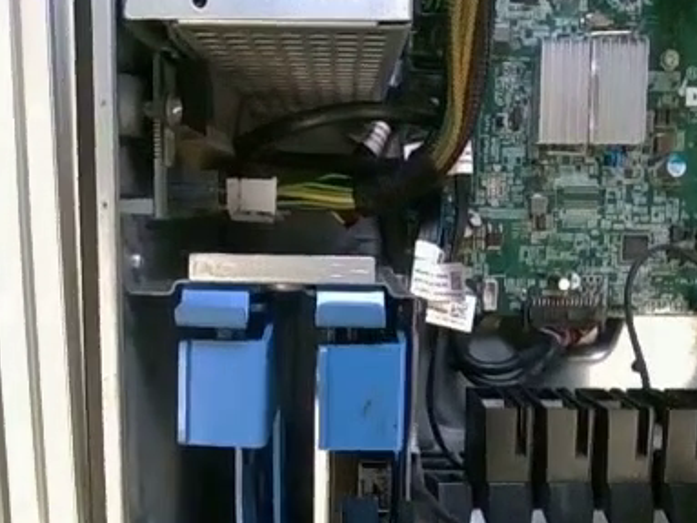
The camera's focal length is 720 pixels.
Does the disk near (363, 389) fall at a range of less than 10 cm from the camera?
No.

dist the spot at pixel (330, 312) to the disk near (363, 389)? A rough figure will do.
2 cm.

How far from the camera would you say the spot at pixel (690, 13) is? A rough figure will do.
30 cm.

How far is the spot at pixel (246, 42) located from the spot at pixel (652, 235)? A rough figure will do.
21 cm.

